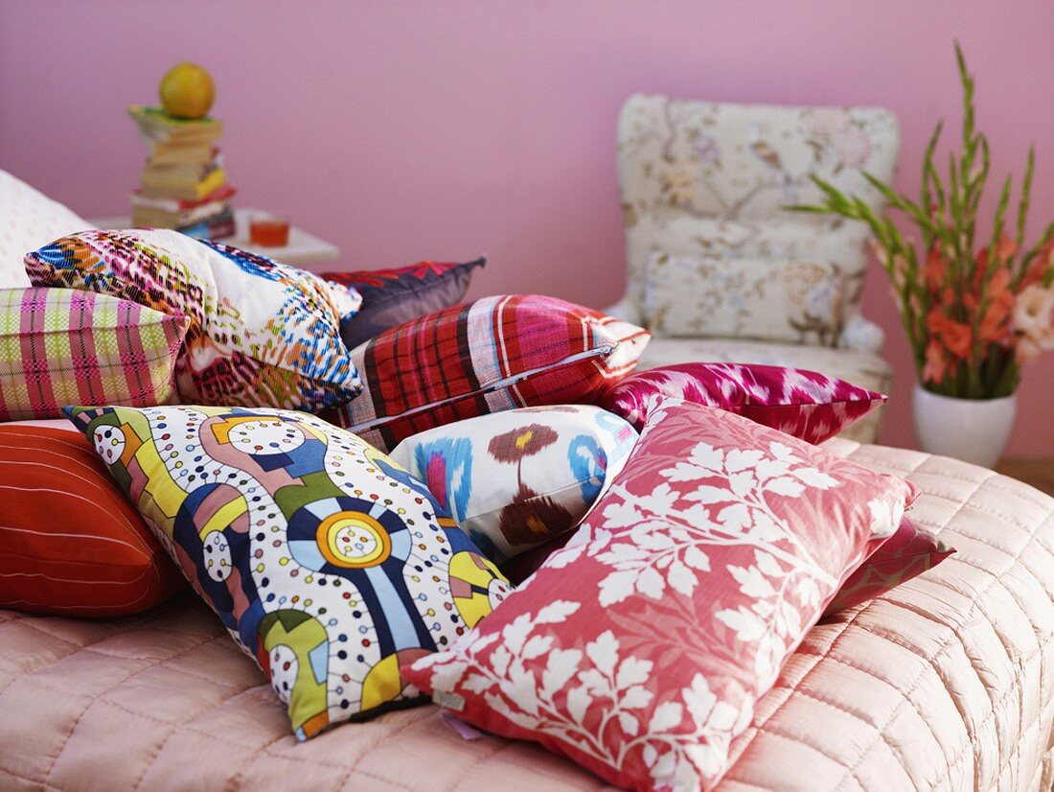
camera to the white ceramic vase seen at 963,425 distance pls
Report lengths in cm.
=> I'd estimate 373.0 cm.
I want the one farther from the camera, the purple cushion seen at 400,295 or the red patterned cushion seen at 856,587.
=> The purple cushion is the more distant one.
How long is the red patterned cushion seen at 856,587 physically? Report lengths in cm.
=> It measures roughly 53.2 cm.
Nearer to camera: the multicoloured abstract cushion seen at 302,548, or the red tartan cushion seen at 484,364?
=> Pretty sure it's the multicoloured abstract cushion.
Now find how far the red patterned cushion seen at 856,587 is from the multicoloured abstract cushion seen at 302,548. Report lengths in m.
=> 0.649 m or so.
